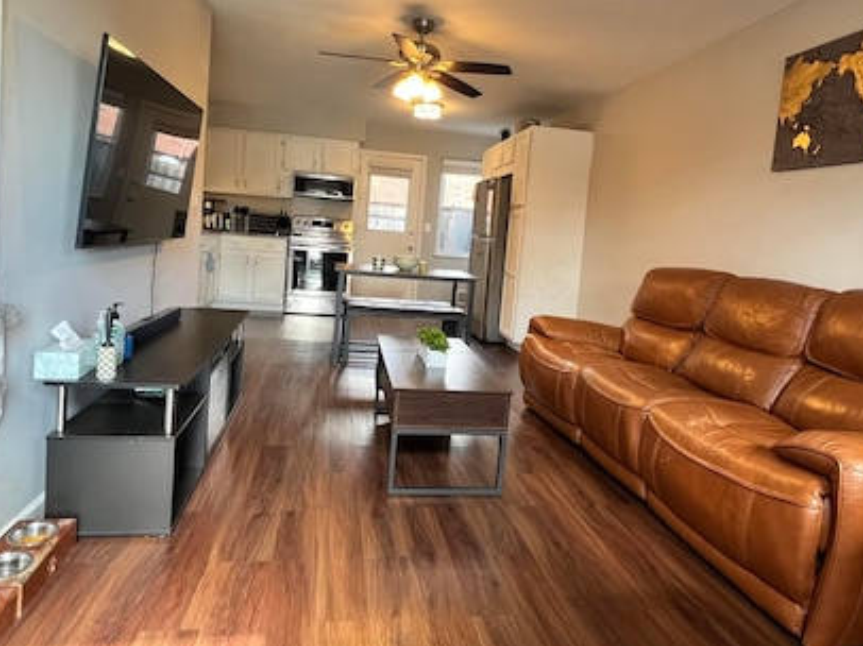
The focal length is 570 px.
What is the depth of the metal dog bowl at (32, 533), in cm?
183.3
